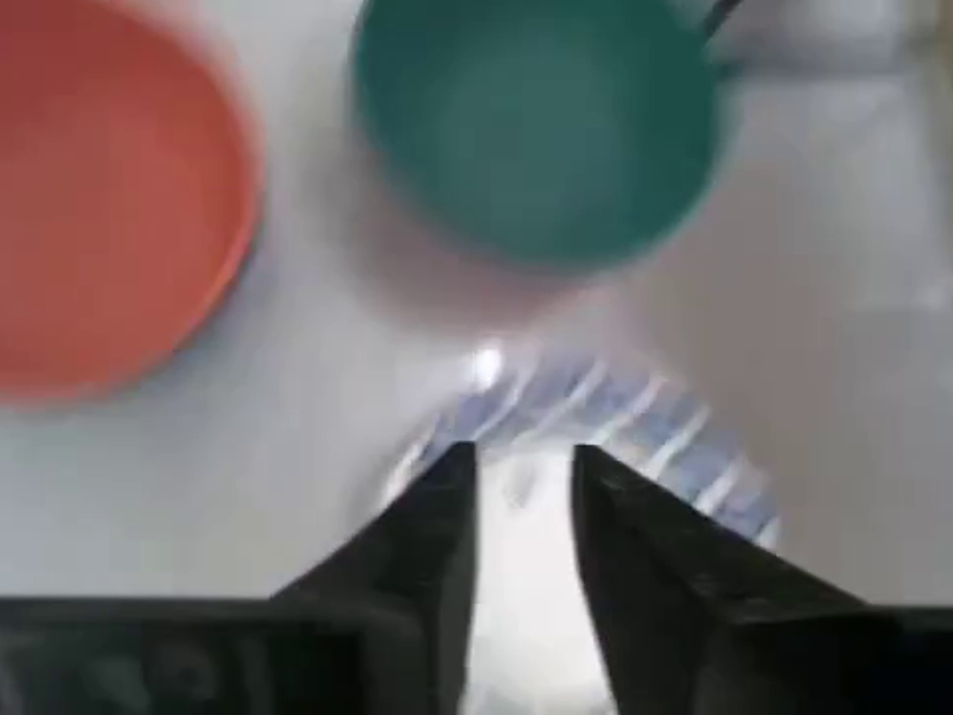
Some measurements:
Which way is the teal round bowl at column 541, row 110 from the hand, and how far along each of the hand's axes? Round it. Right: 3 cm, up: 6 cm, forward: 22 cm
